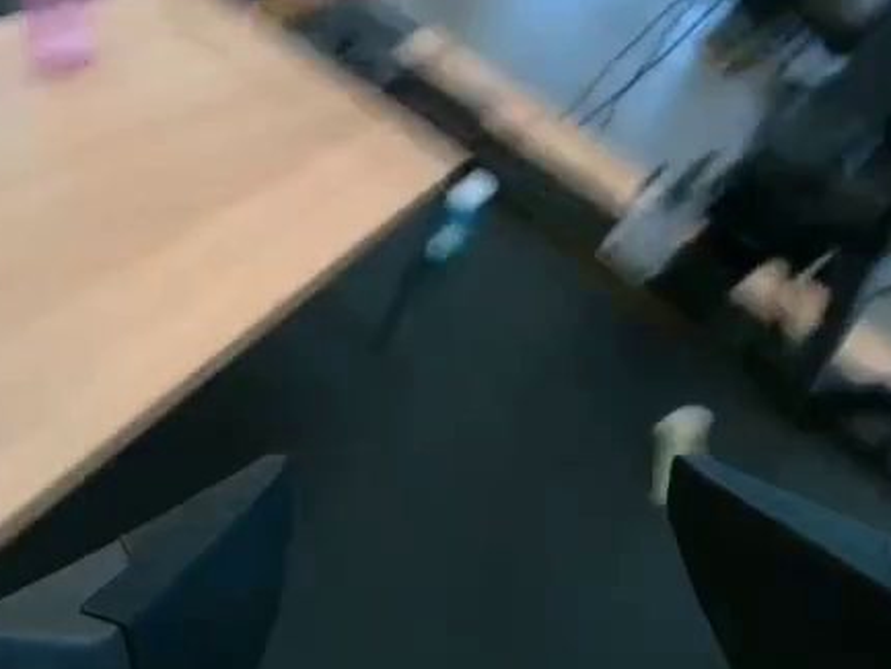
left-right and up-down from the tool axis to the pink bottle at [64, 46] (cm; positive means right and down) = -17.3, -9.2
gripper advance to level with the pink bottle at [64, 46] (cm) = 23.7
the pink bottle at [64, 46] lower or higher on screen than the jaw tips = higher
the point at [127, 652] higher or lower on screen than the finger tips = lower
